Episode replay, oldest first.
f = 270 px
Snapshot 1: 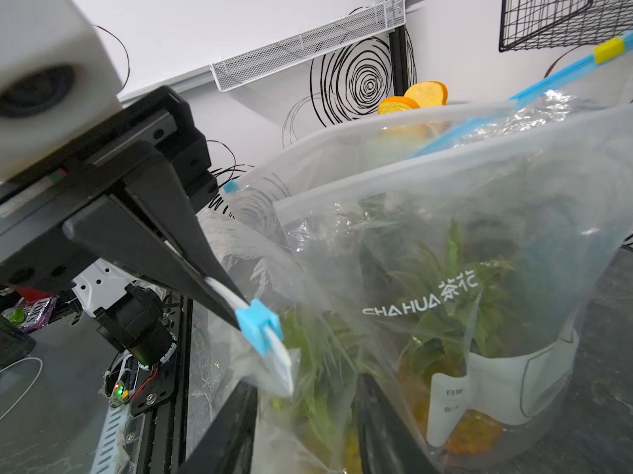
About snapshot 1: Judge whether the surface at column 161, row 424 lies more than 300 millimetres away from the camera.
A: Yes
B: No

A

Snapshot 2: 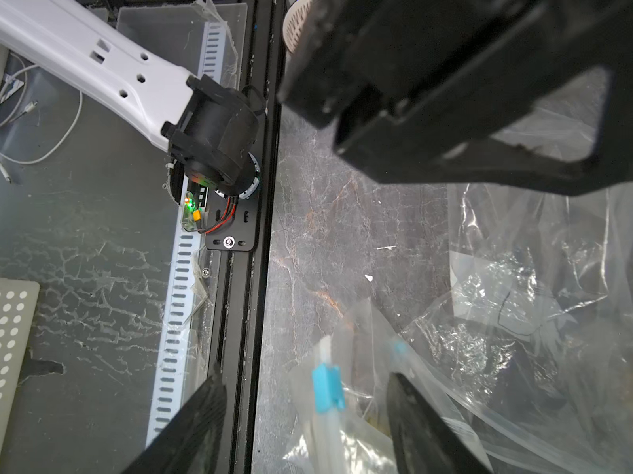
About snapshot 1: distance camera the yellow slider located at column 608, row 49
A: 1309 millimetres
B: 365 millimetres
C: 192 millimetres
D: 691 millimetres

C

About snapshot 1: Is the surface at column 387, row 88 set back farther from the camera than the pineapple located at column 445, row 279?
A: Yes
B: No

A

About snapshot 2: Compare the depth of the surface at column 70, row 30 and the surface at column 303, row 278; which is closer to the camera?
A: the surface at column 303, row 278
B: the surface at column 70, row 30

B

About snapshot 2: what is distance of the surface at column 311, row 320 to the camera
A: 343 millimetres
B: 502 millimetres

A

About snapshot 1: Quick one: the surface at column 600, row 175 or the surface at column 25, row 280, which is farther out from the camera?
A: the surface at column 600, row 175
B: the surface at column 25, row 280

A

